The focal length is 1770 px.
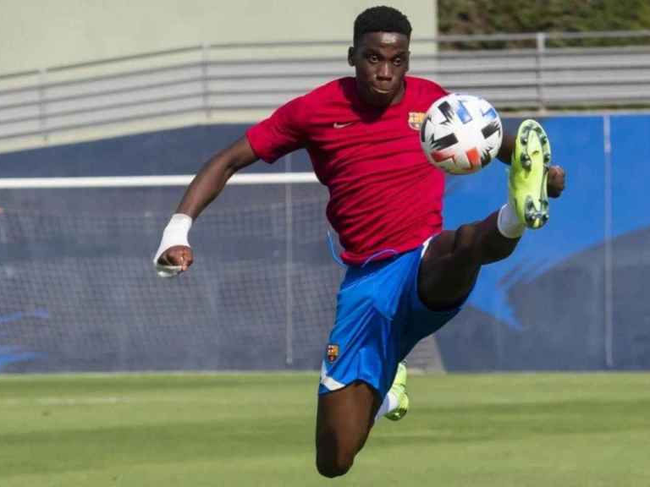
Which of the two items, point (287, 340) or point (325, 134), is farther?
point (287, 340)

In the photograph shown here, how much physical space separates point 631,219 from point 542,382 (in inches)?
127

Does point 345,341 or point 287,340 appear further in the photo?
point 287,340

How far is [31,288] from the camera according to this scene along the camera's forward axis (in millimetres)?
21953

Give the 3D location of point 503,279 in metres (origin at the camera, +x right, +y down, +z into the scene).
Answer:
(2.19, 0.44, 21.66)

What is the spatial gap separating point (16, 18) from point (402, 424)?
16.6m

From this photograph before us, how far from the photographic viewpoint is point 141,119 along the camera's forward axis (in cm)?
2536

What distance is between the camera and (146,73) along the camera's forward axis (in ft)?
84.7

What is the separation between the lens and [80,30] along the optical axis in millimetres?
28142

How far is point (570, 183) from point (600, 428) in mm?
8724

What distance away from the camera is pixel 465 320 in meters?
21.7

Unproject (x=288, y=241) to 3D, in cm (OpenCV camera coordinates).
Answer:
(-45, -3, 2178)

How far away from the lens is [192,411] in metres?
15.6

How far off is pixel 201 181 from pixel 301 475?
282cm

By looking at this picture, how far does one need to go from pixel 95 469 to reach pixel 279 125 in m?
3.37

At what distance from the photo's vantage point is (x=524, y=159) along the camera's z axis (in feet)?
24.0

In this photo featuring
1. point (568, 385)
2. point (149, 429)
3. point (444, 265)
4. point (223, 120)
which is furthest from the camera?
point (223, 120)

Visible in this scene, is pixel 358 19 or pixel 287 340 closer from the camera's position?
pixel 358 19

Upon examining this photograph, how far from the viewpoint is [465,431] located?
13.0 m

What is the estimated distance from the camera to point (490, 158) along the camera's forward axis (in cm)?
789

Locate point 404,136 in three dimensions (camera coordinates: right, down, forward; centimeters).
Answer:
(38, -51, 846)

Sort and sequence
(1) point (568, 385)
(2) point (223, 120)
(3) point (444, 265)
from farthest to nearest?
1. (2) point (223, 120)
2. (1) point (568, 385)
3. (3) point (444, 265)

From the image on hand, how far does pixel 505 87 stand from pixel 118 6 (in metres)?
6.73
